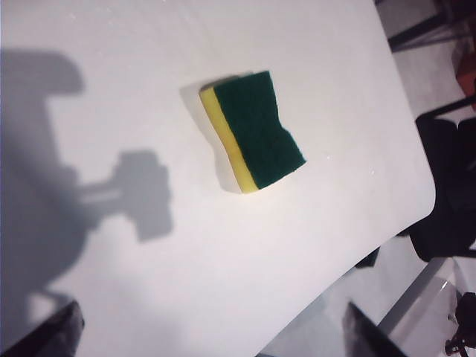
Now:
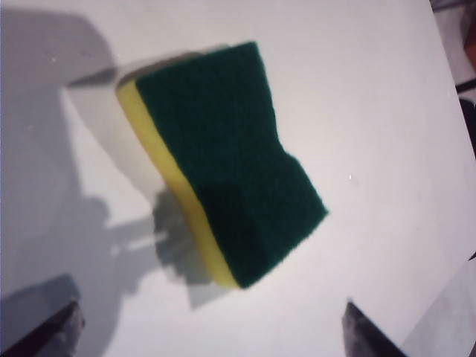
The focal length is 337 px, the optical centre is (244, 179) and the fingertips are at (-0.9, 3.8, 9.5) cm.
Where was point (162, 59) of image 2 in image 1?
[219, 78]
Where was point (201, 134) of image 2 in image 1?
[240, 114]
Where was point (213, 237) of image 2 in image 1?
[244, 166]
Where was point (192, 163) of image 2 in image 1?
[236, 127]
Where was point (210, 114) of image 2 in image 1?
[245, 105]
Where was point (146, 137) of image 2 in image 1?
[213, 115]
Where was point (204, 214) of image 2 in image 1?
[240, 152]
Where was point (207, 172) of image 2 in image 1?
[242, 133]
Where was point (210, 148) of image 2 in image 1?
[244, 122]
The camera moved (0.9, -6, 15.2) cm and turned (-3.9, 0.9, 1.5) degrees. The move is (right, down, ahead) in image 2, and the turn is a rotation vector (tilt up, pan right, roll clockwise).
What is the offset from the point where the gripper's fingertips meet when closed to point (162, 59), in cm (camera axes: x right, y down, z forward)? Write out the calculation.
In image 1: (219, 78)
Lens distortion: small
Corrected for the turn = (219, 78) rotated by (3.9, -0.9, -1.5) degrees = (210, 53)
Disparity in x = 210 - 162 = 48 px
Pixels from centre = 210 - 244 = -34 px
Depth = (focal length * move right - pixels from centre * move ahead) / disparity = (337 * 0.9 - (-34) * 15.2) / 48 = (303.3 - (-516.8)) / 48 = 820.1 / 48 = 17.1 cm
Right of the camera = (x - centre x) * depth / focal length = (162 - 244) * 17.1 / 337 = -4.2 cm
Down from the camera = (y - centre y) * depth / focal length = (59 - 179) * 17.1 / 337 = -6.1 cm
From the fingertips = (right, down, depth) - fingertips = (-4.2, -6.1, 17.1) - (-0.9, 3.8, 9.5) = (-3.3, -9.9, 7.6) cm
Between the fingers? no
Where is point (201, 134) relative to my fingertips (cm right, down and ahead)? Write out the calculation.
In image 1: (240, 114)
Lens distortion: small
Corrected for the turn = (240, 114) rotated by (3.9, -0.9, -1.5) degrees = (233, 90)
Disparity in y = 90 - 134 = -44 px
Pixels from centre = 90 - 179 = -89 px
Depth = (focal length * move down - pixels from centre * move ahead) / disparity = (337 * (-6) - (-89) * 15.2) / (-44) = (-2022 - (-1352.8)) / (-44) = -669.2 / (-44) = 15.2 cm
Right of the camera = (x - centre x) * depth / focal length = (201 - 244) * 15.2 / 337 = -1.9 cm
Down from the camera = (y - centre y) * depth / focal length = (134 - 179) * 15.2 / 337 = -2.0 cm
From the fingertips = (right, down, depth) - fingertips = (-1.9, -2.0, 15.2) - (-0.9, 3.8, 9.5) = (-1.0, -5.8, 5.7) cm
Between the fingers? no
